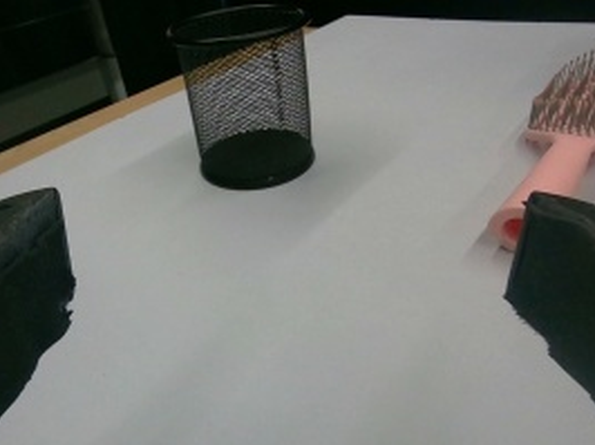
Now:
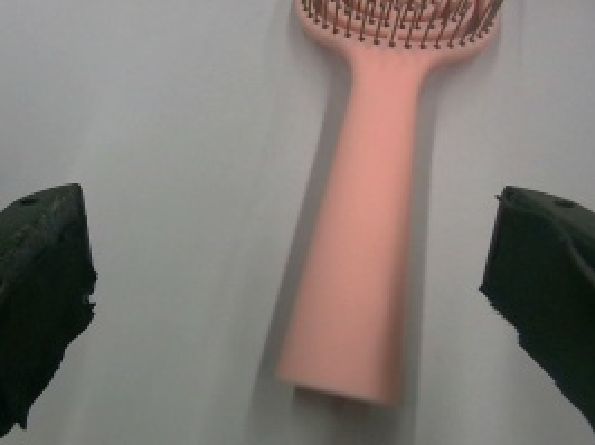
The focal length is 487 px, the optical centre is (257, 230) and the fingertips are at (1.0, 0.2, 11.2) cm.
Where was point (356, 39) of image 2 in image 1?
[557, 136]
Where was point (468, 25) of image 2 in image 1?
out of view
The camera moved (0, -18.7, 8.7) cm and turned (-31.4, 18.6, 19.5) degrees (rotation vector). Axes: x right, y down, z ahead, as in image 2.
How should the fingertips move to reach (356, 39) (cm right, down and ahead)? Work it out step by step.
In image 1: (557, 136)
Lens distortion: small
Corrected for the turn = (557, 136) rotated by (31.4, -18.6, -19.5) degrees = (328, -269)
Parallax in y = -269 - 39 = -308 px
Pixels from centre = -269 - 230 = -499 px
Depth = (focal length * move down - pixels from centre * move ahead) / parallax = (487 * (-18.7) - (-499) * 8.7) / (-308) = (-9106.9 - (-4341.3)) / (-308) = -4765.6 / (-308) = 15.5 cm
Right of the camera = (x - centre x) * depth / focal length = (356 - 257) * 15.5 / 487 = 3.2 cm
Down from the camera = (y - centre y) * depth / focal length = (39 - 230) * 15.5 / 487 = -6.1 cm
Offset = (right, down, depth) - fingertips = (3.2, -6.1, 15.5) - (1.0, 0.2, 11.2) = (2.2, -6.3, 4.3) cm
Would closing now pinch that exact spot? no
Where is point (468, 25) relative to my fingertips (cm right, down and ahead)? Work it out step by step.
In image 1: out of view, so can't triangulate
Depth by eye: about 16.0 cm
Right of the camera = (x - centre x) * depth / focal length = (468 - 257) * 16.0 / 487 = 6.9 cm
Down from the camera = (y - centre y) * depth / focal length = (25 - 230) * 16.0 / 487 = -6.7 cm
Offset = (right, down, depth) - fingertips = (6.9, -6.7, 16.0) - (1.0, 0.2, 11.2) = (5.9, -6.9, 4.8) cm
Would closing now pinch that exact spot? no
